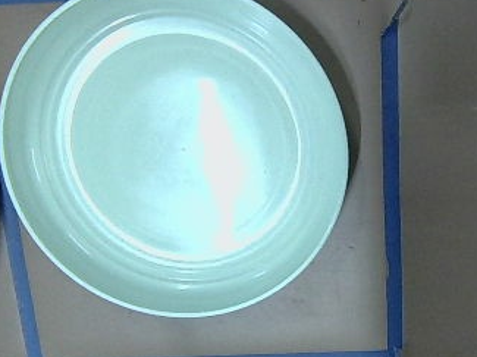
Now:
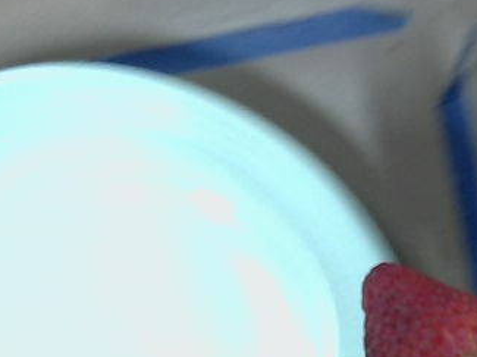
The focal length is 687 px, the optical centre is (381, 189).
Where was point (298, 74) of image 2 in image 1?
[310, 5]
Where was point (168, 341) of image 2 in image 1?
[205, 151]
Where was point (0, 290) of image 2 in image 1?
[110, 104]
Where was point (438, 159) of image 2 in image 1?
[378, 66]
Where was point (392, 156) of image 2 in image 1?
[353, 60]
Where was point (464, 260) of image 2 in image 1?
[384, 127]
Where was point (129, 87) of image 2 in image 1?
out of view
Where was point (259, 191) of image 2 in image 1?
[278, 66]
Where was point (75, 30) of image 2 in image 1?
out of view
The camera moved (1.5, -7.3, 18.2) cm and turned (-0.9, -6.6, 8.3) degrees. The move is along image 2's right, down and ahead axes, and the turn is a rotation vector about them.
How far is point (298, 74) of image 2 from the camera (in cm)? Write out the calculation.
Match in image 1: (310, 5)
Lens distortion: small
Without the rotation = (310, 5) rotated by (0.9, 6.6, -8.3) degrees = (363, 1)
Shift in y = 1 - 74 = -73 px
Pixels from centre = 1 - 189 = -188 px
Depth = (focal length × move down - pixels from centre × move ahead) / shift = (687 × (-7.3) - (-188) × 18.2) / (-73) = (-5015.1 - (-3421.6)) / (-73) = -1593.5 / (-73) = 21.8 cm
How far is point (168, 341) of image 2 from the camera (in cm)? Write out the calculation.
Match in image 1: (205, 151)
Lens distortion: small
Without the rotation = (205, 151) rotated by (0.9, 6.6, -8.3) degrees = (283, 161)
Shift in y = 161 - 341 = -180 px
Pixels from centre = 161 - 189 = -28 px
Depth = (focal length × move down - pixels from centre × move ahead) / shift = (687 × (-7.3) - (-28) × 18.2) / (-180) = (-5015.1 - (-509.6)) / (-180) = -4505.5 / (-180) = 25.0 cm
